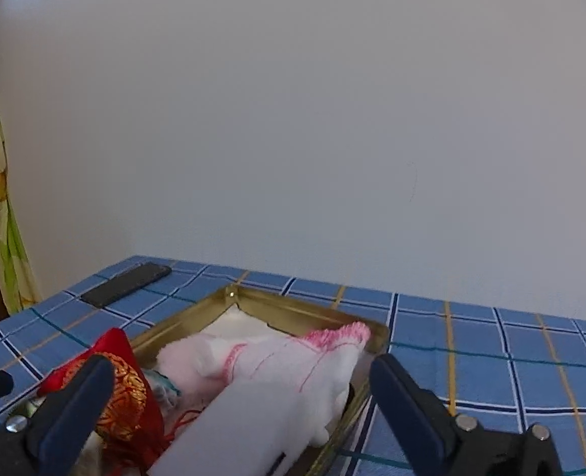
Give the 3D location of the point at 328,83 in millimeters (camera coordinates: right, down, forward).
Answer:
(54, -204, 369)

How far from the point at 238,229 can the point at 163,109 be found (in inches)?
10.05

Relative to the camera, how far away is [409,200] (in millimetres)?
376

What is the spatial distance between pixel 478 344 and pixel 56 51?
1.060 meters

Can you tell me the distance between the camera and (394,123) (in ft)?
1.164

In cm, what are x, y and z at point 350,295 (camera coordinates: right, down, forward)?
(7.8, 7.5, 40.2)

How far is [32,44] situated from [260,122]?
884mm

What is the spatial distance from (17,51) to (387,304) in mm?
1316

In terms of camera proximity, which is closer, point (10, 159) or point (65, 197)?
point (65, 197)

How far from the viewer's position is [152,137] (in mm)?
500

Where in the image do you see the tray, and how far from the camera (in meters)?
(300, 313), 0.299 meters

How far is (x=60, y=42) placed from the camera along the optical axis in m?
0.511

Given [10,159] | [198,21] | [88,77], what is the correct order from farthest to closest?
[10,159], [88,77], [198,21]

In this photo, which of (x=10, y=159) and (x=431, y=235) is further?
(x=10, y=159)

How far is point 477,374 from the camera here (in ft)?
0.805

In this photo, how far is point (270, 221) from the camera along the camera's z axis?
46.3 cm

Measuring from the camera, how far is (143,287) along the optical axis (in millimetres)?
429

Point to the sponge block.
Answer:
(239, 454)

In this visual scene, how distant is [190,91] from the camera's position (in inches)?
17.50
